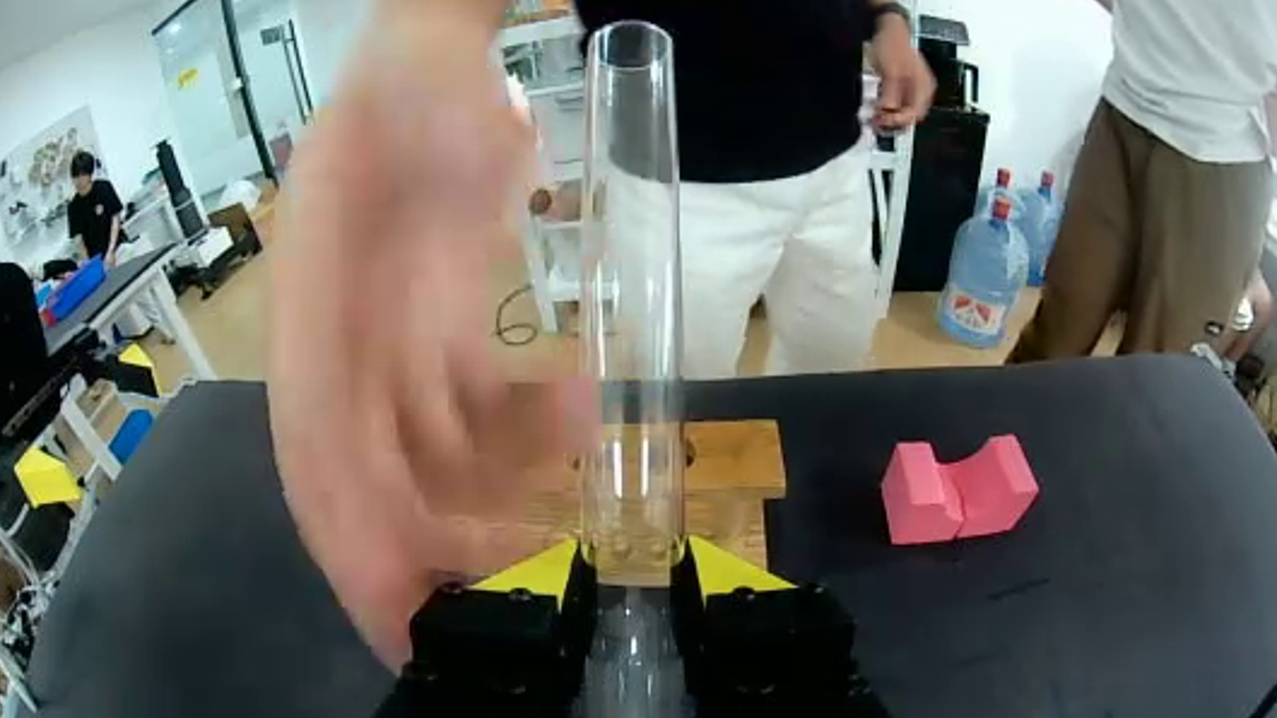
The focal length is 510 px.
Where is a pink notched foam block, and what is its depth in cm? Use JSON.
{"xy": [981, 495], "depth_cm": 22.6}
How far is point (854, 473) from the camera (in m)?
0.28
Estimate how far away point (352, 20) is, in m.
2.61
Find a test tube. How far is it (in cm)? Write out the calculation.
Position in the image: (627, 309)
Opposite edges: (598, 439), (683, 439)
Apparent span = 683 − 598 = 85 px
True span ≈ 1.7 cm
Depth = focal length × true span ÷ apparent span = 510 × 1.7 ÷ 85 = 10.2 cm
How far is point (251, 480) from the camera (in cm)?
29.9
